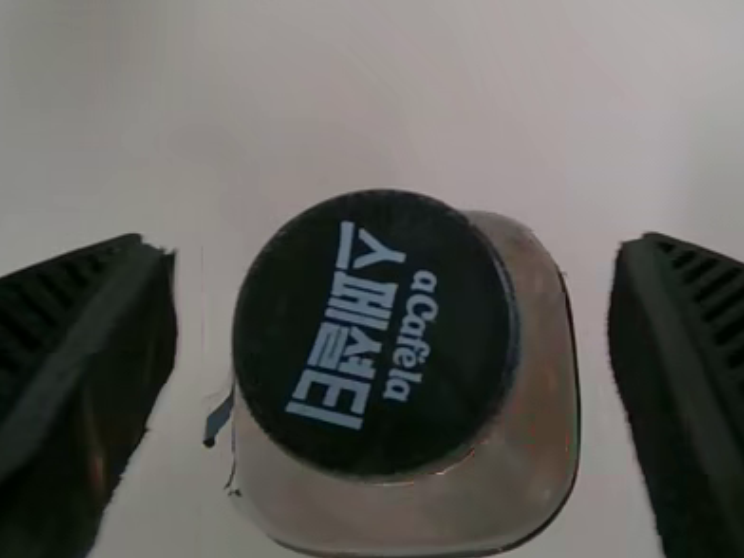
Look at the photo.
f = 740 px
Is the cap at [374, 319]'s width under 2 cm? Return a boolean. False
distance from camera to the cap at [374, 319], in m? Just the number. 0.096
